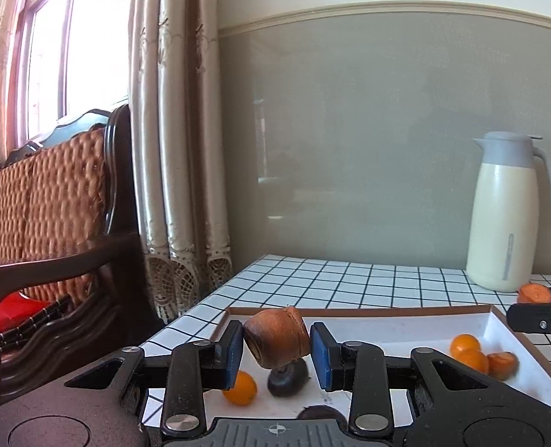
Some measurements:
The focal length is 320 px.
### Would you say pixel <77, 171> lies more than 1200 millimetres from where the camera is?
no

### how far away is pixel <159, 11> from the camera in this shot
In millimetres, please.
~596 millimetres

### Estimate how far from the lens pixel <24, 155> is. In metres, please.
~1.010 metres

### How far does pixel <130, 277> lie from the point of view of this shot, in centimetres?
~72.3 centimetres

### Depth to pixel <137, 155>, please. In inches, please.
~26.3 inches

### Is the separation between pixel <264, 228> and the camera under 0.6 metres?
no

